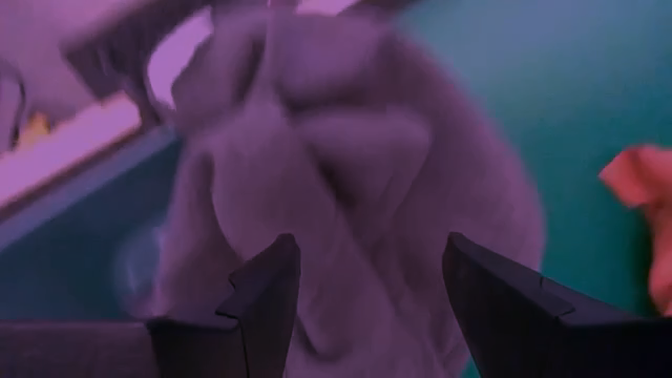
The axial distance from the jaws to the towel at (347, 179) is 49 mm.
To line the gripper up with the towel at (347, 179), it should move 7 mm left and 9 mm up.
